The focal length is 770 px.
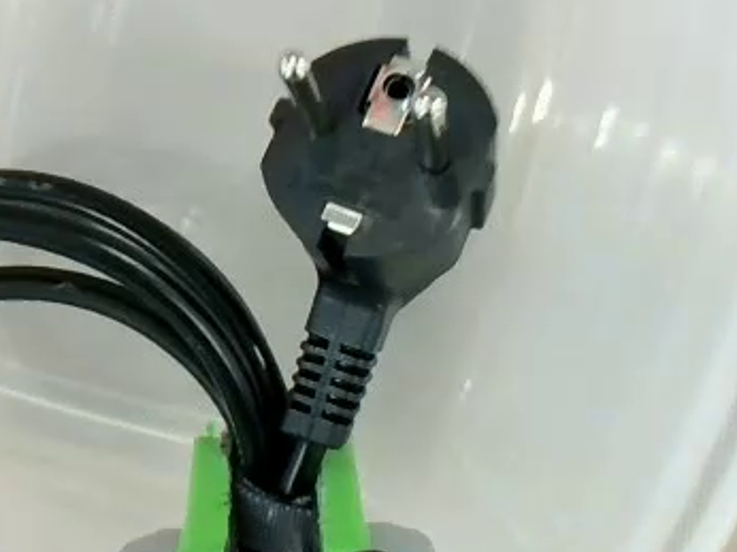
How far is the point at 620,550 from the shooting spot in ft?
0.860

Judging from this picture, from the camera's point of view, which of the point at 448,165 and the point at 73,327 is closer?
the point at 448,165

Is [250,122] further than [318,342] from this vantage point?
Yes

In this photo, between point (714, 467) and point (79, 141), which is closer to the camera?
point (79, 141)

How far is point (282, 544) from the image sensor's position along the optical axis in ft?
0.429

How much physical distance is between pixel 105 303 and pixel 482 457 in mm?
149

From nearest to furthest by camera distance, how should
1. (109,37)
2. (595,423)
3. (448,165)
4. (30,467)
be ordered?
1. (448,165)
2. (109,37)
3. (30,467)
4. (595,423)

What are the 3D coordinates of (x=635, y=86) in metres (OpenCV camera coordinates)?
(0.083, -0.058, 0.224)

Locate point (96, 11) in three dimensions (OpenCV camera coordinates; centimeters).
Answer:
(-7.3, -7.3, 19.5)

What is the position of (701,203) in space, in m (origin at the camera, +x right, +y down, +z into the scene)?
(0.109, -0.023, 0.235)

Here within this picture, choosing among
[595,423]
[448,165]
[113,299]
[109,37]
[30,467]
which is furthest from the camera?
[595,423]

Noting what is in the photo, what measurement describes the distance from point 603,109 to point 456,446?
0.375ft

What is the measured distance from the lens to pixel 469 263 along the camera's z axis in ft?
0.751

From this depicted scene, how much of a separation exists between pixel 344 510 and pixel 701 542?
0.683 ft

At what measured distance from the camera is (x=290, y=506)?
5.15 inches

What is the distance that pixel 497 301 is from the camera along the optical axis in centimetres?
23.3

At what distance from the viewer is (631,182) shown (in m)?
0.230

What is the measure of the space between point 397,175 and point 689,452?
20.0 cm

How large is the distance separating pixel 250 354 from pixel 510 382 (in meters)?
0.124

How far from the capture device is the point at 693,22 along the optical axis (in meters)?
0.222

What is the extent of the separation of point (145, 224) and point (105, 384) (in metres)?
0.102

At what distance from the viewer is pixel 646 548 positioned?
26.4 cm

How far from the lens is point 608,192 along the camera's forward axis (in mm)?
230
